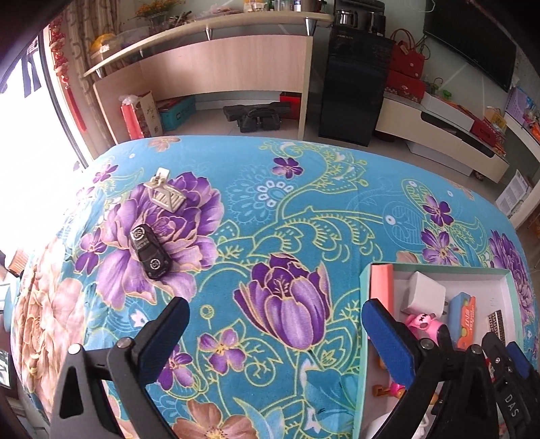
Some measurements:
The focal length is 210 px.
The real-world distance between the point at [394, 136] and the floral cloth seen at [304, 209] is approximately 54 in.
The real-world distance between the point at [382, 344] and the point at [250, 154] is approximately 12 in.
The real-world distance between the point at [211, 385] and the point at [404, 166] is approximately 17 in.
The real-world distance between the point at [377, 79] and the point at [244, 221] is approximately 44 in.
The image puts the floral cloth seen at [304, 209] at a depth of 10 in.
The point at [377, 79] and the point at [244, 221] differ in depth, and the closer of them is the point at [244, 221].
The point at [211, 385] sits 6 in from the camera.
